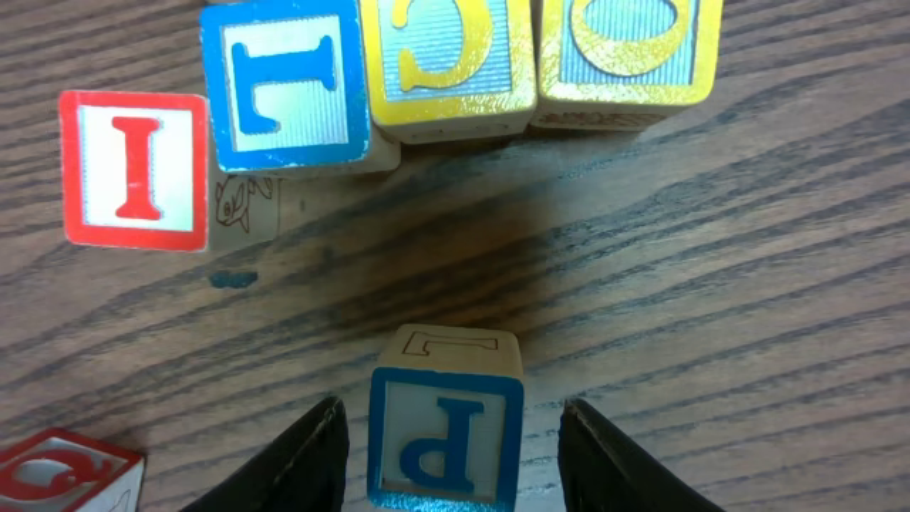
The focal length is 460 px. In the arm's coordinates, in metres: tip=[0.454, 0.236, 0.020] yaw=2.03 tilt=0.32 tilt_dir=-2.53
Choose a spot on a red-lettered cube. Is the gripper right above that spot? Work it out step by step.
Red-lettered cube: at (67, 471)
Where the gripper would land: (450, 423)
Offset right in the image ~ -0.097 m
Offset up in the image ~ -0.023 m
Image right, in the arm's axes = (cos(yaw), sin(yaw)) = (cos(2.03), sin(2.03)) = (-0.443, 0.896)
Image up, in the arm's axes = (-sin(yaw), cos(yaw)) = (-0.896, -0.443)
Move = offset right * image right + offset up * image up = -0.097 * (-0.443, 0.896) + (-0.023) * (-0.896, -0.443) = (0.064, -0.077) m
Target = tip + move = (0.454, 0.236) + (0.064, -0.077) = (0.518, 0.159) m
Distance to move = sqrt(0.064**2 + (-0.077)**2) = 0.100 m
Lined up (within 0.02 m)? 0.100 >= 0.02, so no
